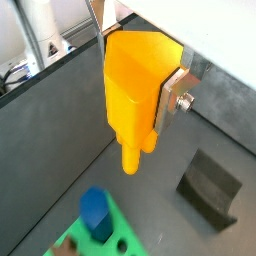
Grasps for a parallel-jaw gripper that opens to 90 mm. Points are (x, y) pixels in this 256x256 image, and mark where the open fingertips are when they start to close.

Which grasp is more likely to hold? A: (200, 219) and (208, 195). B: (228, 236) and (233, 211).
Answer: A

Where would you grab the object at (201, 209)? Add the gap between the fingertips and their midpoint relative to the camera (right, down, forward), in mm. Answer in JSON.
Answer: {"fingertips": [[199, 216], [205, 194]], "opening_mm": 47, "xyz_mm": [183, 136, 368]}

